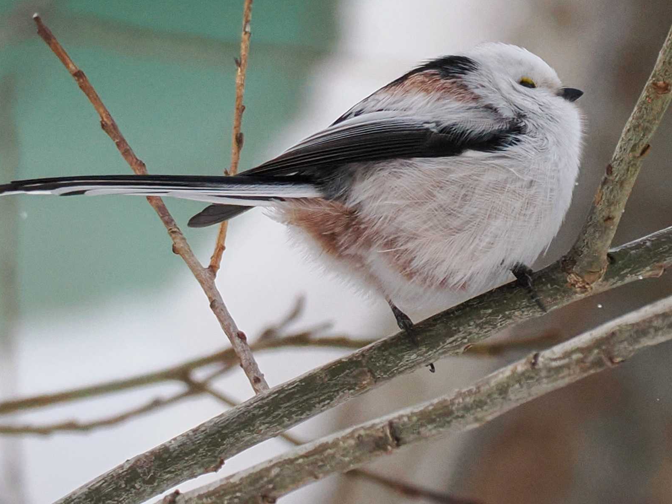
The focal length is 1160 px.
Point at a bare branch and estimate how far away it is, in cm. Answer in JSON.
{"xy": [163, 216], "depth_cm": 25.4}
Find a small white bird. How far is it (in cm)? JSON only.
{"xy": [412, 181], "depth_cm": 24.8}
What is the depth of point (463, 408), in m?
0.212
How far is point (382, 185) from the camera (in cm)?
25.0
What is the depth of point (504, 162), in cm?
24.9
